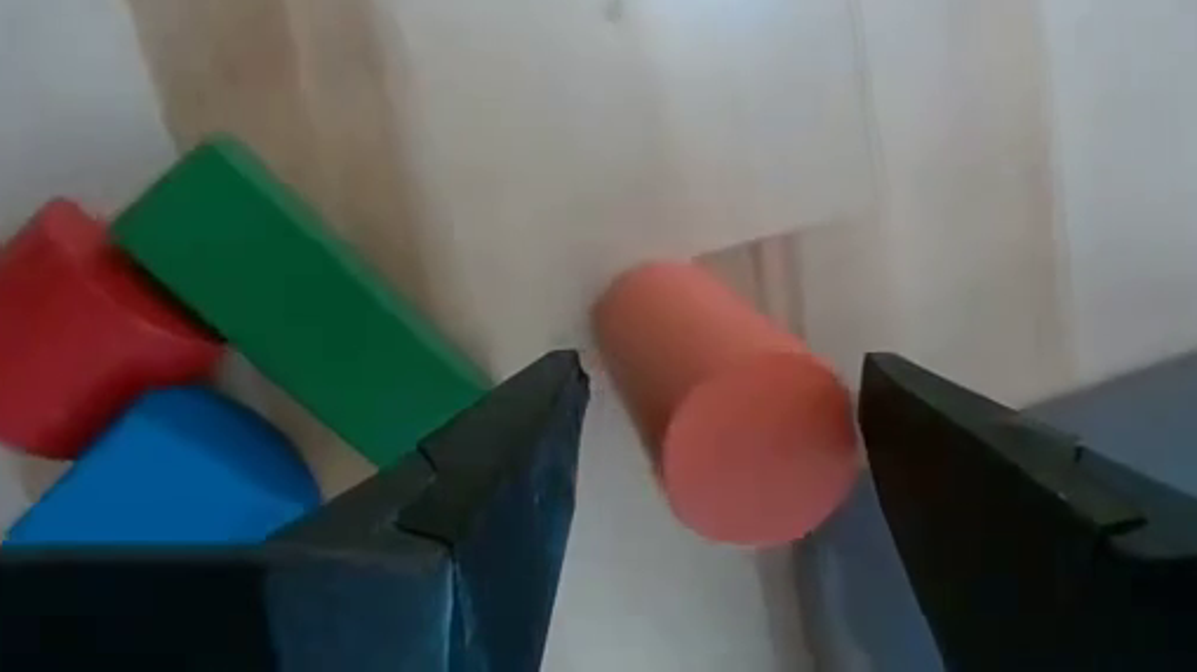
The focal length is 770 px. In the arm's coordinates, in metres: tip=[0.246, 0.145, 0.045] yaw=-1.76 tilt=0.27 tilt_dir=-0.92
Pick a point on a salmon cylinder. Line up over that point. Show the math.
Salmon cylinder: at (725, 400)
Spot straight below the gripper: (725, 383)
Gap right in the picture ≈ -0.002 m
Gap up in the picture ≈ 0.000 m
Picture right, in the arm's axes = (cos(yaw), sin(yaw)) = (cos(-1.76), sin(-1.76)) = (-0.188, -0.982)
Picture up, in the arm's axes = (-sin(yaw), cos(yaw)) = (0.982, -0.188)
Move = gap right × picture right + gap up × picture up = -0.002 × (-0.188, -0.982) + 0.000 × (0.982, -0.188) = (0.000, 0.002) m
Goal = tip + move = (0.246, 0.145) + (0.000, 0.002) = (0.246, 0.147) m
Length of the move = √(0.000² + 0.002²) = 0.002 m
Lined up already (within 0.02 m)? 0.002 < 0.02, so yes
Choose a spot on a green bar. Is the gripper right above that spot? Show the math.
Green bar: at (290, 308)
Spot straight below the gripper: (725, 383)
Gap right in the picture ≈ -0.068 m
Gap up in the picture ≈ 0.005 m
Picture right, in the arm's axes = (cos(yaw), sin(yaw)) = (cos(-1.76), sin(-1.76)) = (-0.188, -0.982)
Picture up, in the arm's axes = (-sin(yaw), cos(yaw)) = (0.982, -0.188)
Move = gap right × picture right + gap up × picture up = -0.068 × (-0.188, -0.982) + 0.005 × (0.982, -0.188) = (0.018, 0.066) m
Goal = tip + move = (0.246, 0.145) + (0.018, 0.066) = (0.264, 0.211) m
Length of the move = √(0.018² + 0.066²) = 0.068 m
Lined up (within 0.02 m)? 0.068 ≥ 0.02, so no
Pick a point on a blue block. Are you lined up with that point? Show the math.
Blue block: at (149, 473)
Spot straight below the gripper: (725, 383)
Gap right in the picture ≈ -0.089 m
Gap up in the picture ≈ -0.019 m
Picture right, in the arm's axes = (cos(yaw), sin(yaw)) = (cos(-1.76), sin(-1.76)) = (-0.188, -0.982)
Picture up, in the arm's axes = (-sin(yaw), cos(yaw)) = (0.982, -0.188)
Move = gap right × picture right + gap up × picture up = -0.089 × (-0.188, -0.982) + (-0.019) × (0.982, -0.188) = (-0.002, 0.091) m
Goal = tip + move = (0.246, 0.145) + (-0.002, 0.091) = (0.244, 0.236) m
Length of the move = √((-0.002)² + 0.091²) = 0.091 m
Lined up (within 0.02 m)? 0.091 ≥ 0.02, so no
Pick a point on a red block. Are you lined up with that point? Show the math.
Red block: at (31, 332)
Spot straight below the gripper: (725, 383)
Gap right in the picture ≈ -0.105 m
Gap up in the picture ≈ 0.004 m
Picture right, in the arm's axes = (cos(yaw), sin(yaw)) = (cos(-1.76), sin(-1.76)) = (-0.188, -0.982)
Picture up, in the arm's axes = (-sin(yaw), cos(yaw)) = (0.982, -0.188)
Move = gap right × picture right + gap up × picture up = -0.105 × (-0.188, -0.982) + 0.004 × (0.982, -0.188) = (0.024, 0.102) m
Goal = tip + move = (0.246, 0.145) + (0.024, 0.102) = (0.270, 0.247) m
Length of the move = √(0.024² + 0.102²) = 0.105 m
Lined up (within 0.02 m)? 0.105 ≥ 0.02, so no
